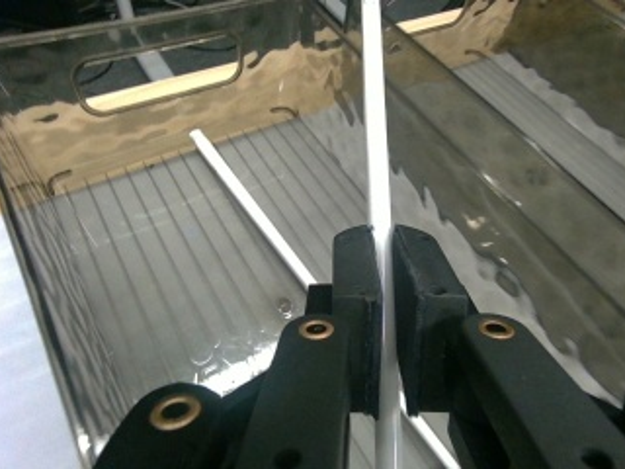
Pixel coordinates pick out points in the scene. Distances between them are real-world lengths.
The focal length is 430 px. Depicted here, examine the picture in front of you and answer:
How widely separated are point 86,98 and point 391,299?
0.626 ft

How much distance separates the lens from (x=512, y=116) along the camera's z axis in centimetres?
30.4

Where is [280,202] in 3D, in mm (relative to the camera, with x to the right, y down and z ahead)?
(-17, -18, 237)

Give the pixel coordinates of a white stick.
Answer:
(374, 118)

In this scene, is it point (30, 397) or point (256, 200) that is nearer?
point (30, 397)

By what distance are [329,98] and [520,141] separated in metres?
0.11

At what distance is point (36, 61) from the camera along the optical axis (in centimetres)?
18.8

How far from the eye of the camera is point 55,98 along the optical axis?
0.667ft

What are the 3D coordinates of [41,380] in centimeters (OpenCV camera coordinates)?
(-10.8, 5.9, 17.7)

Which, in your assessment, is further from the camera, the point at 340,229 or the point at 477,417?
the point at 340,229

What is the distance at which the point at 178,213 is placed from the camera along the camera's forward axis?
0.23 metres

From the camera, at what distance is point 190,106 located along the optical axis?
0.24m

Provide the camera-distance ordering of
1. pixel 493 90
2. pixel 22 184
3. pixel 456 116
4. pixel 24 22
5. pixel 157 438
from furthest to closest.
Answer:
pixel 24 22 → pixel 493 90 → pixel 456 116 → pixel 22 184 → pixel 157 438

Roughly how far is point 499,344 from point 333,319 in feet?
0.09

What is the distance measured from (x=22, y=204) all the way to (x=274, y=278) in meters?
0.10

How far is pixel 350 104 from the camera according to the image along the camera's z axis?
8.92 inches

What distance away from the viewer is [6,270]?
0.660 feet

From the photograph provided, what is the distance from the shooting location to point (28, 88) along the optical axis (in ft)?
0.64
